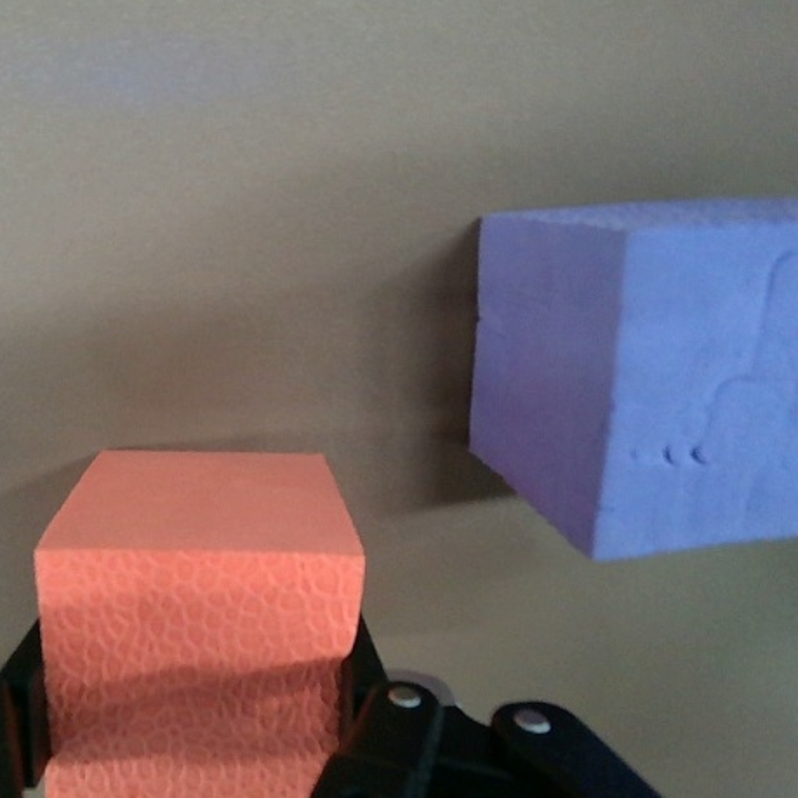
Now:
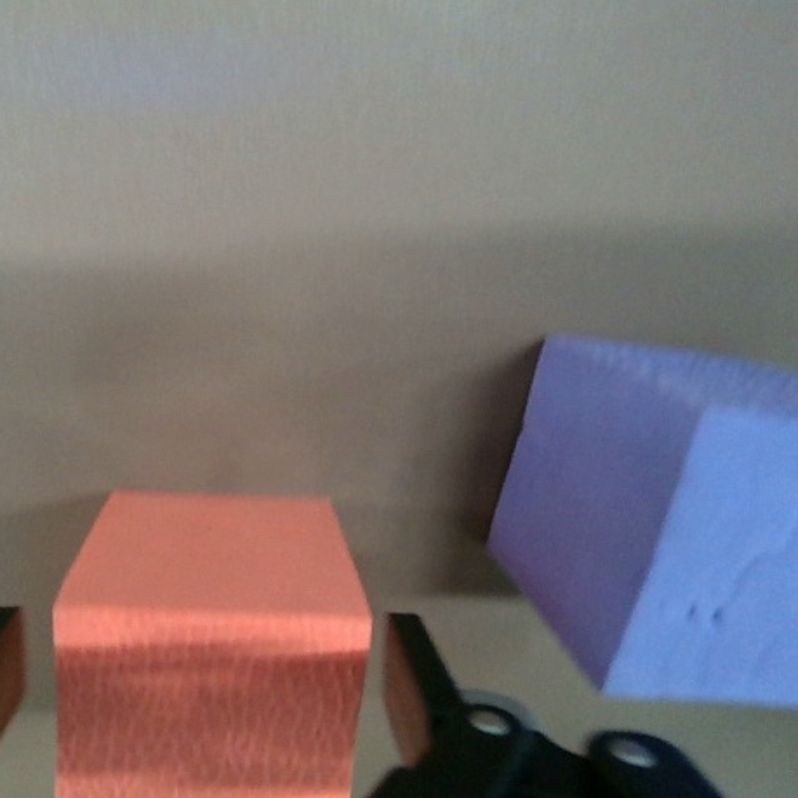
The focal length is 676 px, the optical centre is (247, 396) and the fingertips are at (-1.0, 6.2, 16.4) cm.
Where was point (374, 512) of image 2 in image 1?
[347, 435]
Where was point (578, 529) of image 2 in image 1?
[542, 399]
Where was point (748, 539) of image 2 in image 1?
[709, 363]
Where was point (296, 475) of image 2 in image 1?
[270, 415]
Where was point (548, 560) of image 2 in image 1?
[522, 440]
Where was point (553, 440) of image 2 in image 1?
[507, 320]
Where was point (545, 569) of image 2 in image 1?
[521, 449]
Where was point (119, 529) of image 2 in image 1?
[104, 482]
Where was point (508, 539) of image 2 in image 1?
[486, 432]
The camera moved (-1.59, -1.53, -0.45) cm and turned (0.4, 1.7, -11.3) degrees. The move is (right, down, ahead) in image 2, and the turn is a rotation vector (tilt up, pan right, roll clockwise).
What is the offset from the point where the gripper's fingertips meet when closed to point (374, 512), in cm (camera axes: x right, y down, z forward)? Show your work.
Match in image 1: (347, 435)
Lens distortion: small
With the camera's turn undone = (347, 435) rotated by (-0.4, -1.7, 11.3) degrees = (317, 456)
Shift in x = 317 - 374 = -57 px
Pixels from centre = 317 - 247 = 70 px
Depth = (focal length * move right - pixels from centre * move ahead) / shift = (676 * (-1.59) - 70 * (-0.45)) / (-57) = (-1074.84 - (-31.5)) / (-57) = -1043.34 / (-57) = 18.3 cm
Right of the camera = (x - centre x) * depth / focal length = (374 - 247) * 18.3 / 676 = 3.4 cm
Down from the camera = (y - centre y) * depth / focal length = (512 - 396) * 18.3 / 676 = 3.1 cm
Offset = (right, down, depth) - fingertips = (3.4, 3.1, 18.3) - (-1.0, 6.2, 16.4) = (4.4, -3.1, 1.9) cm
Between the fingers? no
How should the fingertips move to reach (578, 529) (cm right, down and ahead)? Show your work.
Match in image 1: (542, 399)
Lens distortion: small
With the camera's turn undone = (542, 399) rotated by (-0.4, -1.7, 11.3) degrees = (512, 459)
Shift in y = 459 - 529 = -70 px
Pixels from centre = 459 - 396 = 63 px
Depth = (focal length * move down - pixels from centre * move ahead) / shift = (676 * (-1.53) - 63 * (-0.45)) / (-70) = (-1034.28 - (-28.35)) / (-70) = -1005.93 / (-70) = 14.4 cm
Right of the camera = (x - centre x) * depth / focal length = (578 - 247) * 14.4 / 676 = 7.1 cm
Down from the camera = (y - centre y) * depth / focal length = (529 - 396) * 14.4 / 676 = 2.8 cm
Offset = (right, down, depth) - fingertips = (7.1, 2.8, 14.4) - (-1.0, 6.2, 16.4) = (8.1, -3.4, -2.0) cm
Between the fingers? no
